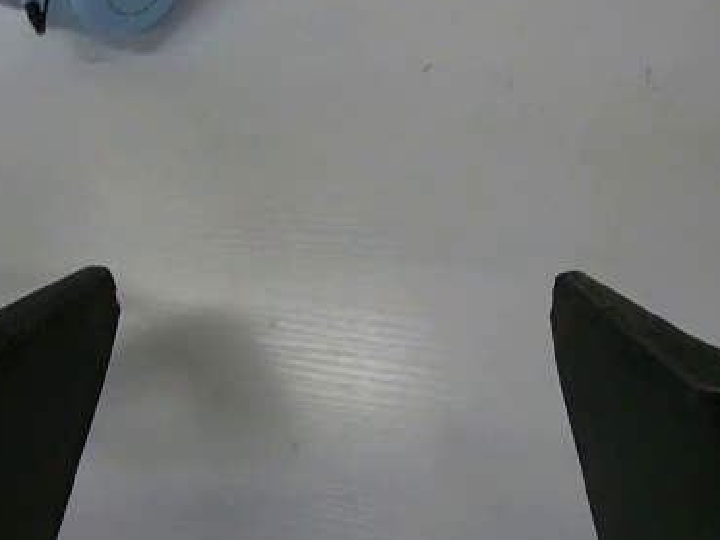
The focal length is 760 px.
From where the picture was taken, pixel [324, 451] is about 38.2 centimeters away.
Pixel [571, 4] and pixel [324, 451] are 26.8 centimeters apart.
The estimated distance from pixel [337, 490] to pixel [494, 22] is 25.8 centimeters.
The front-to-back separation from pixel [372, 511] back to pixel [330, 28] is 5.7 centimeters.
In camera coordinates, pixel [47, 519] has a depth of 12.3 centimeters.
In camera coordinates, pixel [571, 4] has a depth of 40.1 centimeters.
The camera sees pixel [494, 22] at a depth of 40.9 centimeters.
